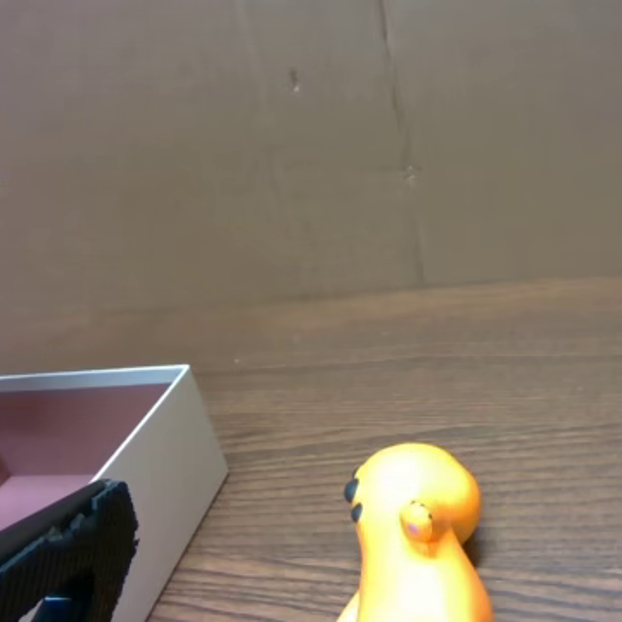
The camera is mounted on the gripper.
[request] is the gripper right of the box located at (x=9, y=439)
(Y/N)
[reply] Y
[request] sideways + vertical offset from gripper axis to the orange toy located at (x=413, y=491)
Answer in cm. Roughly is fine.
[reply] It's 1 cm right and 13 cm down in the gripper's frame.
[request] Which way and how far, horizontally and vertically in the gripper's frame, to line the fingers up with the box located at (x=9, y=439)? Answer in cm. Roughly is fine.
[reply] The alignment correction needed for the box located at (x=9, y=439) in the gripper's frame is 28 cm left and 19 cm down.
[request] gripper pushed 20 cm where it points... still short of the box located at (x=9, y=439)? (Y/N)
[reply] Y
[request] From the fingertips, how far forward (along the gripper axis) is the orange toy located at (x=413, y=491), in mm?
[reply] 143 mm from the fingertips.
